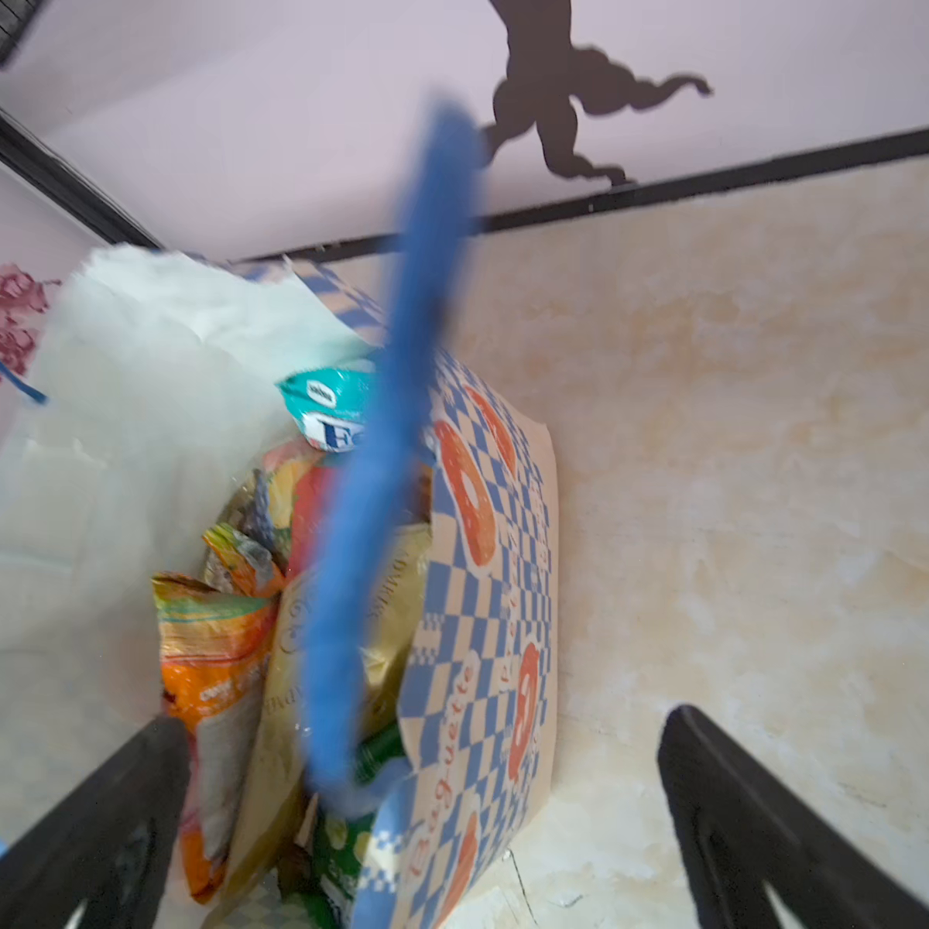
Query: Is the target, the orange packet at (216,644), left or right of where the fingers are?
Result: left
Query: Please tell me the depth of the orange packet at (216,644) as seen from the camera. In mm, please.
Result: 252
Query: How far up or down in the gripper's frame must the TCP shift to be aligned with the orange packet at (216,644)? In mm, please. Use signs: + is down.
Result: 105
